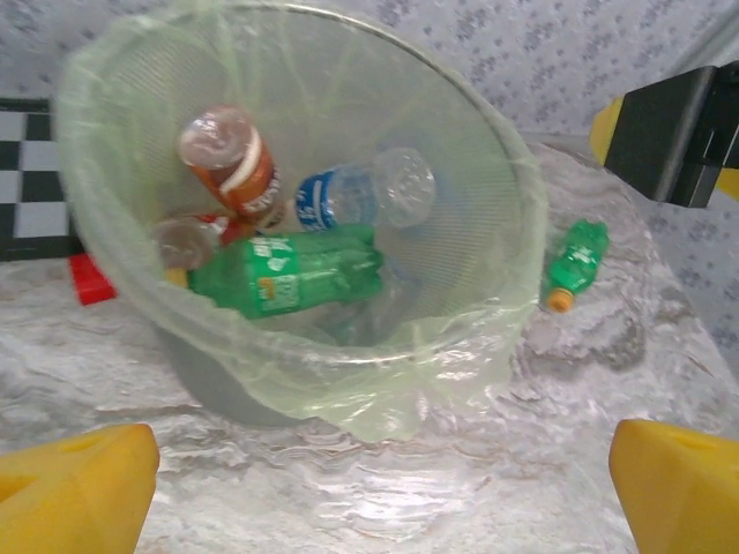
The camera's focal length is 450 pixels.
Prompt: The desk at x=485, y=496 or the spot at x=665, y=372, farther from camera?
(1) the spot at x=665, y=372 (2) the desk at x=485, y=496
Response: 1

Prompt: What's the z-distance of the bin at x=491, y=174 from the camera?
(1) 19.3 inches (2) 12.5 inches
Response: 2

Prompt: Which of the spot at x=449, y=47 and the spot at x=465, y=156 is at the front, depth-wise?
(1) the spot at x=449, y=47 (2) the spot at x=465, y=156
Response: 2

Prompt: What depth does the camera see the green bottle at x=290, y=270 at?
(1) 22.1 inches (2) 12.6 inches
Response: 2

